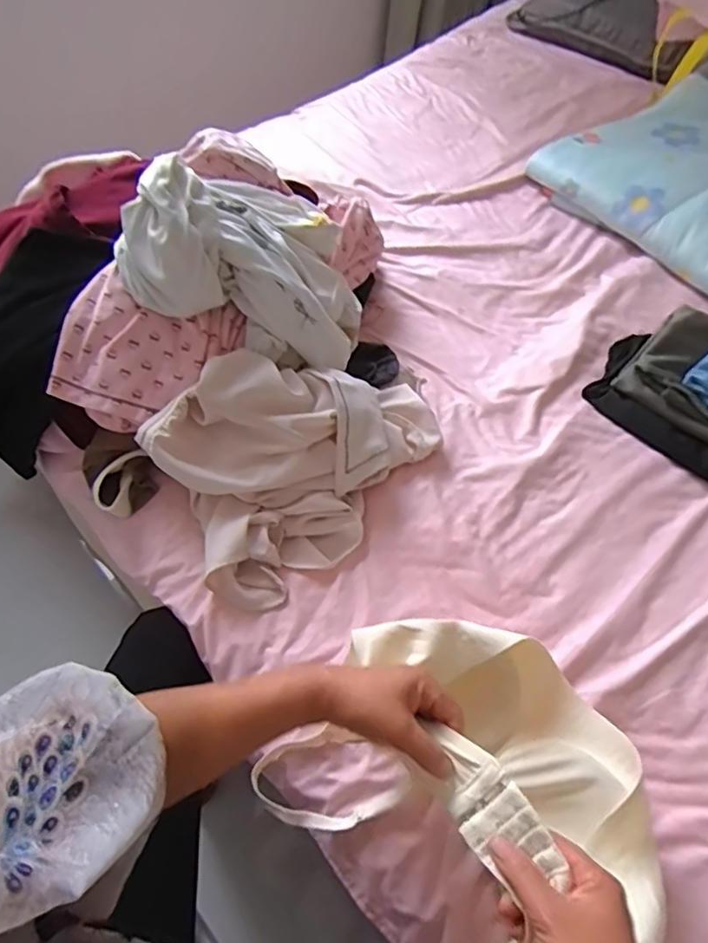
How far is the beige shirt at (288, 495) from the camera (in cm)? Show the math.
Endpoints: (208, 588), (411, 385)
True size ≈ 32.8 cm
Apparent size = √((411 - 208)² + (588 - 385)²) = 287 px
Focal length ≈ 570 px
Distance from the camera = focal length × true size / apparent size = 570 × 32.8 / 287 = 65.1 cm
